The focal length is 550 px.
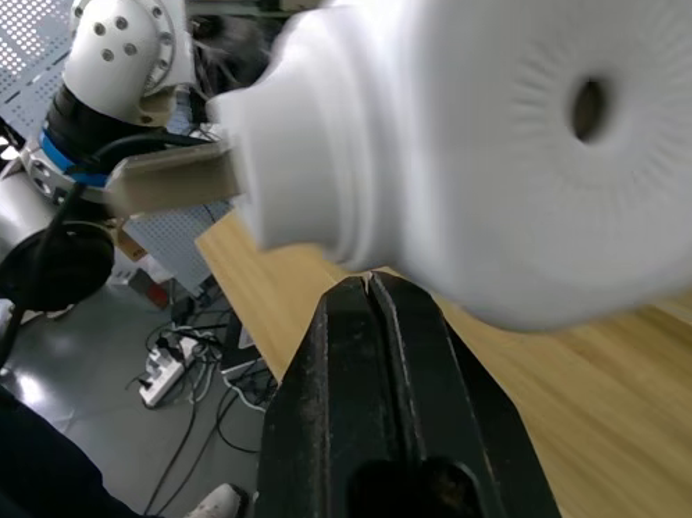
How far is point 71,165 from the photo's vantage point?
0.945 feet

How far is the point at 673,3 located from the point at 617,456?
1.016 ft

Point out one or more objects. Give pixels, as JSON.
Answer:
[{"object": "metal prong", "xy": [164, 178]}]

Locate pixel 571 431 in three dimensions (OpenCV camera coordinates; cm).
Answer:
(13.6, 10.4, 33.6)

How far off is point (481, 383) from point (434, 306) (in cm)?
1.1

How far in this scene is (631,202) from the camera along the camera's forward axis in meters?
0.072

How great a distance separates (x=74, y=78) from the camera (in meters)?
0.260

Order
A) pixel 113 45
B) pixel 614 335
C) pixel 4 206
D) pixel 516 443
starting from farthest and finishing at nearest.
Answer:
pixel 614 335
pixel 4 206
pixel 113 45
pixel 516 443

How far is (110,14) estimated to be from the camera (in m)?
0.249

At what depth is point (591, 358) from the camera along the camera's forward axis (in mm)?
360

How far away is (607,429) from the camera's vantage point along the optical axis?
327 mm

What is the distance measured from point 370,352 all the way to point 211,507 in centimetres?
111.9

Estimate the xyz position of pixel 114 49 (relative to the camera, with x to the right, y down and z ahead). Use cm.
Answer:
(-11.2, -10.1, 25.3)

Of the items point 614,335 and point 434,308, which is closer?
point 434,308

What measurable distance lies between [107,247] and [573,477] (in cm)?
30.4

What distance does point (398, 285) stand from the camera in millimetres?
72

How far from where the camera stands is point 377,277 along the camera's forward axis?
72 millimetres

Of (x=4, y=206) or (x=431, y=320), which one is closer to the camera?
(x=431, y=320)
